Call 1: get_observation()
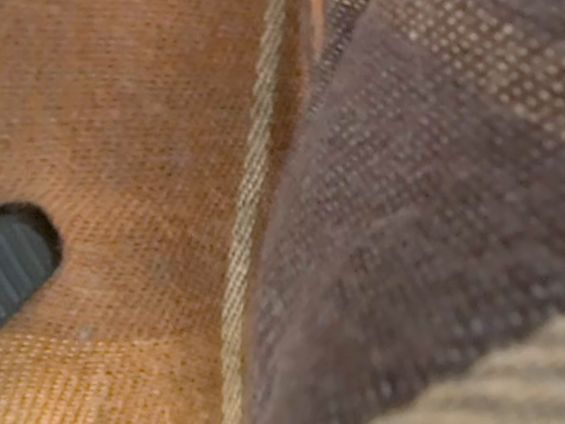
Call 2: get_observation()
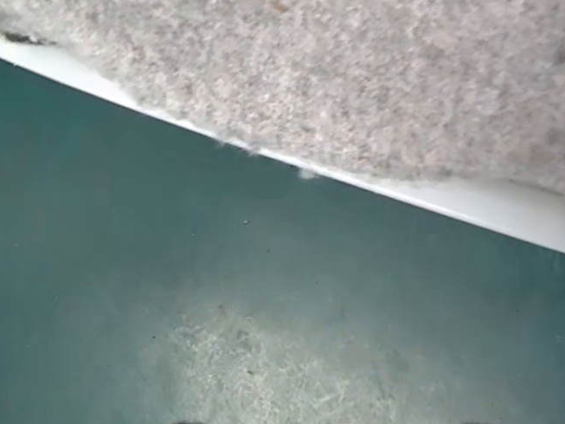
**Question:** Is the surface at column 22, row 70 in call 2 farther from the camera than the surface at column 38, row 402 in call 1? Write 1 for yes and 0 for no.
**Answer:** 1

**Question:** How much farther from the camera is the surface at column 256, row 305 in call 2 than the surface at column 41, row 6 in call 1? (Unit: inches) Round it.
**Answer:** 8

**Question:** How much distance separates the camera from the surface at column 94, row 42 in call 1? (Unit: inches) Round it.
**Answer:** 5

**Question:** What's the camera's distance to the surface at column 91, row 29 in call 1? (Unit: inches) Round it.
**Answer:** 5

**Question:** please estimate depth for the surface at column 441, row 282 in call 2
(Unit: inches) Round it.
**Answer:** 11

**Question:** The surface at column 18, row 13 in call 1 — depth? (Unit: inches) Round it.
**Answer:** 5

